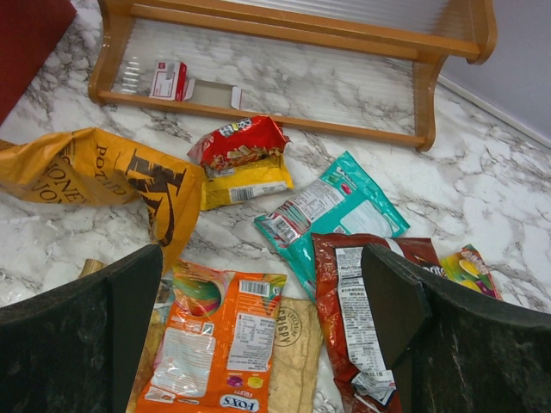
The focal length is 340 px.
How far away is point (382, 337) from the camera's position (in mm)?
123

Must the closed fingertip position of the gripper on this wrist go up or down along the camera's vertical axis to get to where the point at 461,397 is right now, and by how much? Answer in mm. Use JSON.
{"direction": "down", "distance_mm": 24}

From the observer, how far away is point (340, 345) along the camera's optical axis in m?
0.36

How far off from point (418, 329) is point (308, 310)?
0.33m

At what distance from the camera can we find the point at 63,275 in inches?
16.08

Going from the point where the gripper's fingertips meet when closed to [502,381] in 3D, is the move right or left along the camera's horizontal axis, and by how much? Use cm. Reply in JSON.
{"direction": "right", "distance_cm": 4.8}

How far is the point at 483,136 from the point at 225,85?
0.42 meters

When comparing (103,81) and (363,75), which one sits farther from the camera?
(363,75)

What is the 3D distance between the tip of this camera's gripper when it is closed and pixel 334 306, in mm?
258

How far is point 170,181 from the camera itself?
0.33 metres

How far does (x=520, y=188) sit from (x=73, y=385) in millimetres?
604

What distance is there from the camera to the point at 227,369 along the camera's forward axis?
0.35 meters

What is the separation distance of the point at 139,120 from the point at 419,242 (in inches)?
16.73

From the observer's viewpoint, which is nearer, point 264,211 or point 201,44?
point 264,211

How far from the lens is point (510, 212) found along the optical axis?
49.4 cm

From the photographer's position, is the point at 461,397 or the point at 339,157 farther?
the point at 339,157

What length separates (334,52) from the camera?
1.863 ft

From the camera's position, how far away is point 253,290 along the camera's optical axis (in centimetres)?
39.0

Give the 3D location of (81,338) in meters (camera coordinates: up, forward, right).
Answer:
(-0.033, 0.086, -0.050)

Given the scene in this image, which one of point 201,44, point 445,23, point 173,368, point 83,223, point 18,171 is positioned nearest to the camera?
point 18,171

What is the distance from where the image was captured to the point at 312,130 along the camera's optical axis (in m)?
0.50

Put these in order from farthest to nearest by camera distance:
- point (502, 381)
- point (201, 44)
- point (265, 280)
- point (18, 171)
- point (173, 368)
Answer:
point (201, 44)
point (265, 280)
point (173, 368)
point (18, 171)
point (502, 381)

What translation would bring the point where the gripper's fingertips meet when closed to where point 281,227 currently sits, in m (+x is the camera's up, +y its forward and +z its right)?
(-0.006, 0.268, 0.012)

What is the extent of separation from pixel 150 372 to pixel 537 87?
2.157ft

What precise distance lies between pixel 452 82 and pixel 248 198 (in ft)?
1.34

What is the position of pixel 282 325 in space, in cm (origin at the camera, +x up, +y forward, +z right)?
(-14.2, 40.7, 0.7)

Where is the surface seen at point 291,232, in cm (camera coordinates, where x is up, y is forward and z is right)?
(-3.0, 41.3, 1.7)
